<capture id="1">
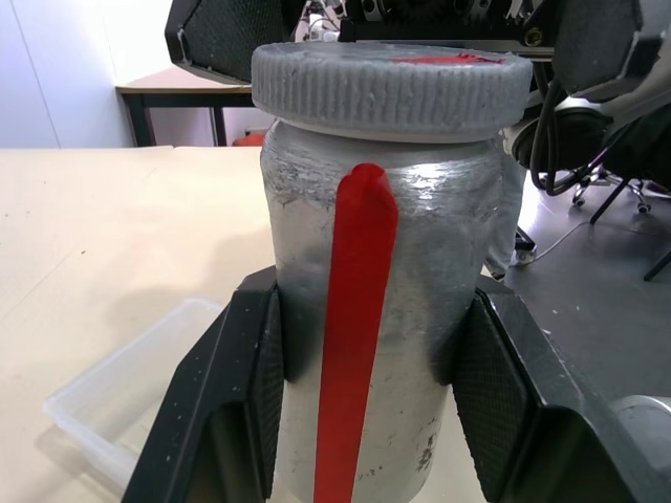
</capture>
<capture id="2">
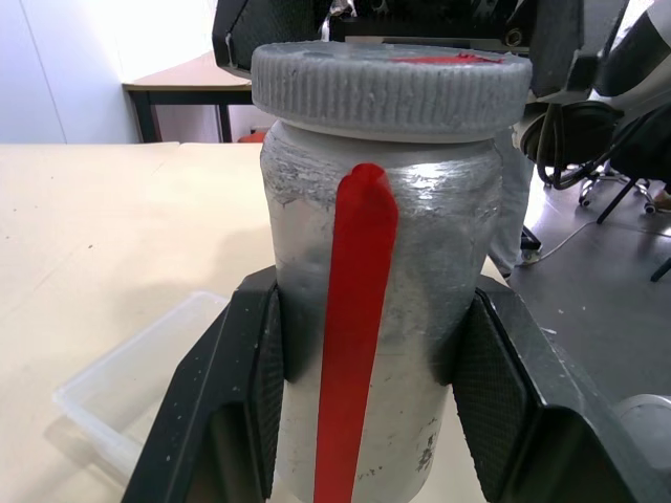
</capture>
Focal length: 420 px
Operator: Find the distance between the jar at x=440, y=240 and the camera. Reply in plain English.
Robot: Roughly 6.7 centimetres from the viewpoint.
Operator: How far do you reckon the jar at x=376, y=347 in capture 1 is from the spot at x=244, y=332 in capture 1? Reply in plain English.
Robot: About 2.3 centimetres.
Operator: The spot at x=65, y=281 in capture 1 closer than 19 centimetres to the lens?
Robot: No.
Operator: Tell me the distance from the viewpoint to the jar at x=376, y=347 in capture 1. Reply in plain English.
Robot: About 7.4 centimetres from the camera.
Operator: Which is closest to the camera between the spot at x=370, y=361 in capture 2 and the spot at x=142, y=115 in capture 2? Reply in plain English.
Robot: The nearer one is the spot at x=370, y=361 in capture 2.
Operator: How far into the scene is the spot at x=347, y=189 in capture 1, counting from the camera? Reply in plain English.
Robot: 6.3 centimetres, roughly.
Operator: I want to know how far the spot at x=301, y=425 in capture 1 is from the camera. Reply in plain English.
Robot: It's roughly 9.0 centimetres from the lens.
